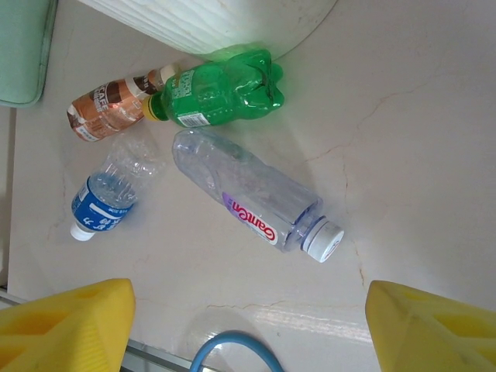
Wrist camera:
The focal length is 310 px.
What up/down adjustment of the end effector, in its own frame, centers it on the green bottle at 221,93? Answer: Up by 0.024 meters.
Ignoring left-right and up-down, how far ahead of the fingers along the tool axis is the crumpled blue-labelled bottle at 105,198? Answer: Around 0.240 meters.
Robot self-check: advance 0.4 meters in gripper direction; still short of the brown-labelled bottle at 108,108? Answer: Nope.
